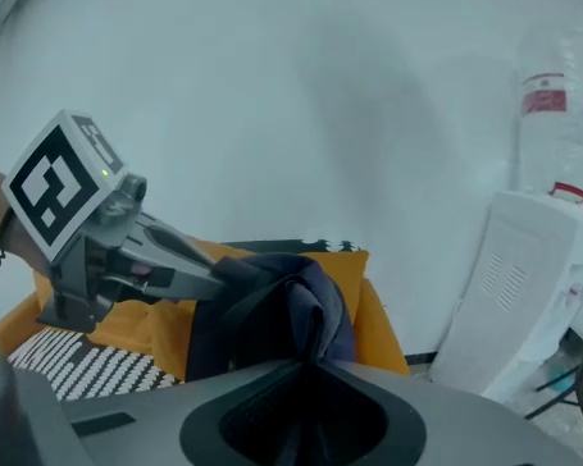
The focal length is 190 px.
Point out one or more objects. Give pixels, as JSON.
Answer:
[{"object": "white water dispenser", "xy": [522, 266]}]

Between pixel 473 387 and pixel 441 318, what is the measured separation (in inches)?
11.42

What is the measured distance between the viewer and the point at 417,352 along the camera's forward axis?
0.663 m

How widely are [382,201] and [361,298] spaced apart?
27.0 centimetres

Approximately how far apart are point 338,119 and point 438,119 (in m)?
0.272

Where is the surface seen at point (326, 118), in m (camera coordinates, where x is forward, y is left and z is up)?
(0.455, -0.080, 0.290)

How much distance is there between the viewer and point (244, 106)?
1.544ft

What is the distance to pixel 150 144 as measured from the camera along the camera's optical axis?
1.729 ft

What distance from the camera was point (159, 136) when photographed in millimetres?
517

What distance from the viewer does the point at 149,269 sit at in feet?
0.420

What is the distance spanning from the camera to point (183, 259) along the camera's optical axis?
155mm

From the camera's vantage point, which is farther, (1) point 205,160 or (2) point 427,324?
(2) point 427,324

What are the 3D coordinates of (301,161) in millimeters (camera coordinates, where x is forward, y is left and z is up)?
(497, -24, 185)

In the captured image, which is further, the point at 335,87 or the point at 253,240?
the point at 253,240

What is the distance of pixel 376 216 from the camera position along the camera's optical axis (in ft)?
1.678

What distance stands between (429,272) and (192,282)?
666mm

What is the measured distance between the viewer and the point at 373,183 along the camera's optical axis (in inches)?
19.15

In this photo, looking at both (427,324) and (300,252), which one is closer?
(300,252)
